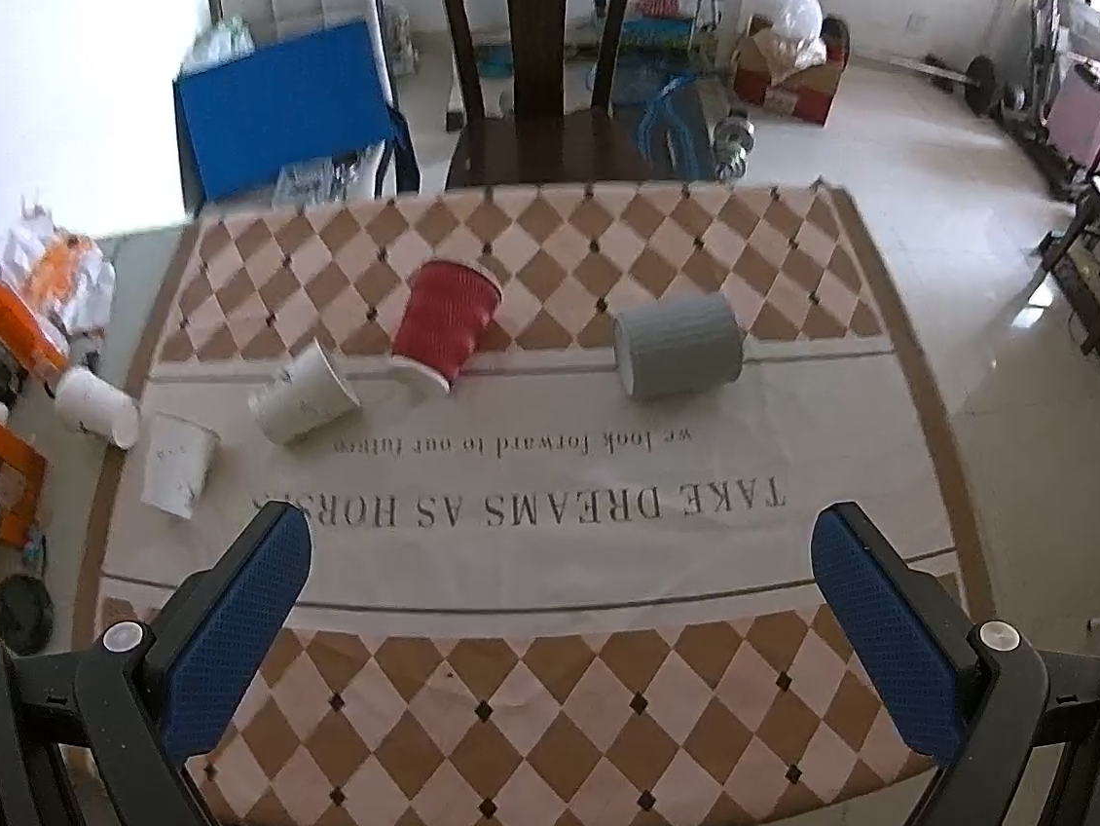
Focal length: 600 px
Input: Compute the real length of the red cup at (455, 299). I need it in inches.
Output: 4.6 in
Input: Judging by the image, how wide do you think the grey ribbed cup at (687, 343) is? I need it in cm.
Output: 11.3 cm
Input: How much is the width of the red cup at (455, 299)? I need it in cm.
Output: 7.5 cm
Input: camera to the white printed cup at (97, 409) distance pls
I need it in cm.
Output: 48.4 cm
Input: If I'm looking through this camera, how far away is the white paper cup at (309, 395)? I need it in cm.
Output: 49.9 cm
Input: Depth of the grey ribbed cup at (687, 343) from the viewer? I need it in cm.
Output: 51.1 cm
